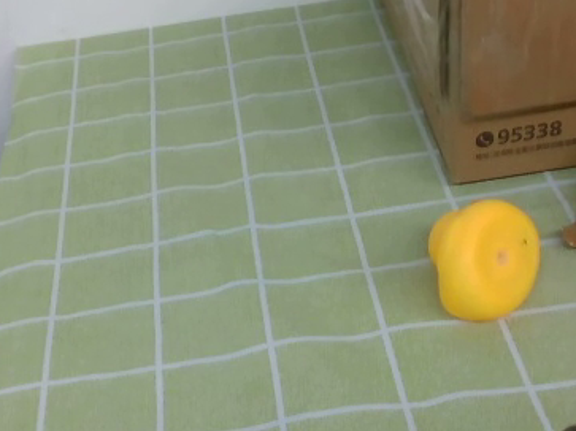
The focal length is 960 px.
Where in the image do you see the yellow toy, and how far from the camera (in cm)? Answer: <486, 259>, 37.1 cm
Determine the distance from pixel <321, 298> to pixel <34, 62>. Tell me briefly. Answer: My estimate is 29.7 cm.
